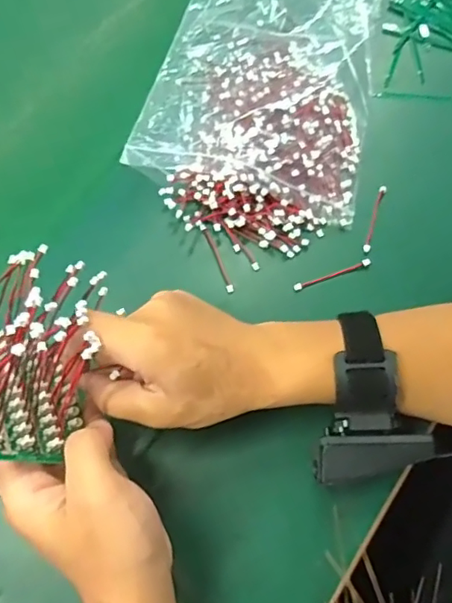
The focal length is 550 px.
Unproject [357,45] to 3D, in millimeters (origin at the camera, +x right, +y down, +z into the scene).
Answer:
(111, -213, 464)

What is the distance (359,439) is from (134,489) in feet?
0.43

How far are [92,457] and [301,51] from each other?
0.37m

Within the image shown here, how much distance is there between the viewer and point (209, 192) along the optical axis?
404mm

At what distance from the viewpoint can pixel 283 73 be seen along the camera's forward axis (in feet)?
1.45

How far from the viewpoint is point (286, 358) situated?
12.17 inches

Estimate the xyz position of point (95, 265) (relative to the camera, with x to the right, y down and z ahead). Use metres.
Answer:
(-0.265, -0.073, 1.147)

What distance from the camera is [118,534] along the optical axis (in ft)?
0.85

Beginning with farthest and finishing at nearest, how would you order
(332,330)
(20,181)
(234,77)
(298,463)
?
1. (20,181)
2. (234,77)
3. (298,463)
4. (332,330)

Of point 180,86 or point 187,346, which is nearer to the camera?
point 187,346

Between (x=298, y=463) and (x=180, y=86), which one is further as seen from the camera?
(x=180, y=86)

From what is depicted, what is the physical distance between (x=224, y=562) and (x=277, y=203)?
24.5 cm

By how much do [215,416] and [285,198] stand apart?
0.17 m

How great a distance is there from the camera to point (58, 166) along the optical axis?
3.727 feet

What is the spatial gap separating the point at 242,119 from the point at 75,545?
315 mm

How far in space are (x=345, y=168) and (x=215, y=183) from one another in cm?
10.2

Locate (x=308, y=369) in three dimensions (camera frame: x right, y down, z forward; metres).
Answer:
(0.047, 0.038, 0.307)

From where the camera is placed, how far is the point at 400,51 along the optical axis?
1.532 ft

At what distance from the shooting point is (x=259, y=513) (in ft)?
1.15

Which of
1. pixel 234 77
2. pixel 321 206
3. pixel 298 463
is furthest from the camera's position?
pixel 234 77

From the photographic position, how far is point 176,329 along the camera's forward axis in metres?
0.29

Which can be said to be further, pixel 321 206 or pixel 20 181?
pixel 20 181

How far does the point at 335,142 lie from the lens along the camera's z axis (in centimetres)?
42.2
